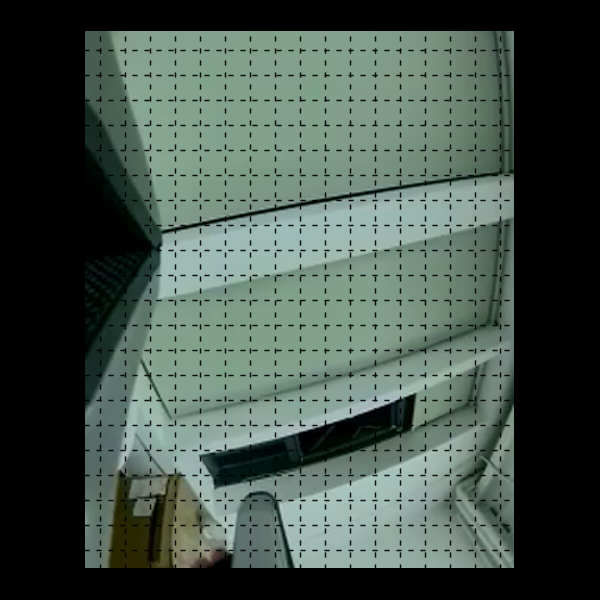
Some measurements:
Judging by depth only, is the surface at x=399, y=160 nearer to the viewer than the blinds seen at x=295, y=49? No.
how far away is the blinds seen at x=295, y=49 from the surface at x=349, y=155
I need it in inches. About 18.5 inches.
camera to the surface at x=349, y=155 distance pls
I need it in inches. About 42.2 inches.
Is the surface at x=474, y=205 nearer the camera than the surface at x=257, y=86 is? No.
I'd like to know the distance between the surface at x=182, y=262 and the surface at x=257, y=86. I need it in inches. About 27.8 inches.
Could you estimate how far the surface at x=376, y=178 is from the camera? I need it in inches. About 45.1 inches.
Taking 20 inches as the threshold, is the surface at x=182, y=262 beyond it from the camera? Yes.
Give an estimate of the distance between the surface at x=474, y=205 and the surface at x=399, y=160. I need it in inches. About 16.3 inches.
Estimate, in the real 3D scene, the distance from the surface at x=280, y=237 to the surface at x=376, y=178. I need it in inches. About 20.3 inches.
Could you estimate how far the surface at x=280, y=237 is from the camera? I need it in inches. About 40.4 inches.
